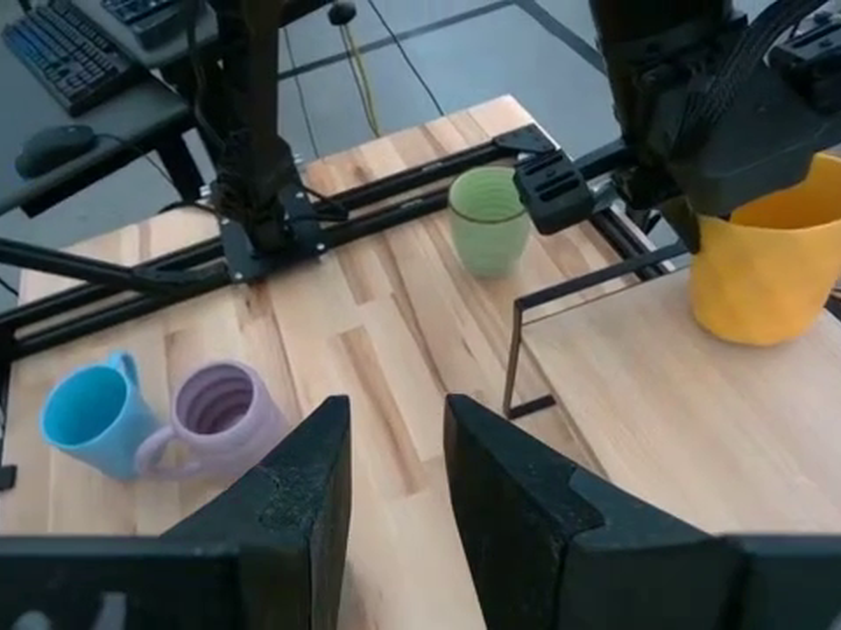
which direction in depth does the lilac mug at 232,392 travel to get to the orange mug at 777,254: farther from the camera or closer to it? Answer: closer
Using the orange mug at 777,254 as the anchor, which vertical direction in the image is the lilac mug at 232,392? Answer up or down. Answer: down
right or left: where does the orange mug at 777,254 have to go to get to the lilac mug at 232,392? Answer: left
